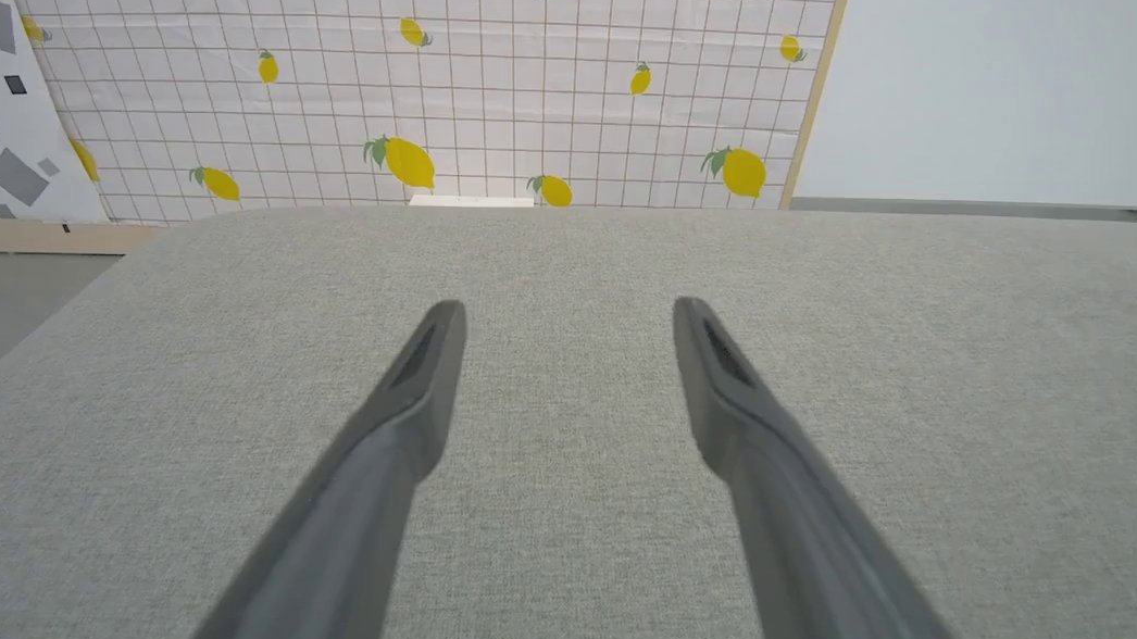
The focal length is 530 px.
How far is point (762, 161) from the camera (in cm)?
94.0
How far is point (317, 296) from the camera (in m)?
0.317
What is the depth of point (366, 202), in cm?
96.9
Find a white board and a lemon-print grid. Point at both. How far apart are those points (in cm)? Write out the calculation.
White board: at (1034, 84), depth ≈ 103.2 cm
Lemon-print grid: at (508, 98), depth ≈ 86.9 cm
Offset across the image ≈ 105.9 cm
Depth offset = 103.2 - 86.9 = 16.3 cm
Total distance = √(offset across the image² + depth offset²) = √(105.9² + 16.3²) = 107.1 cm
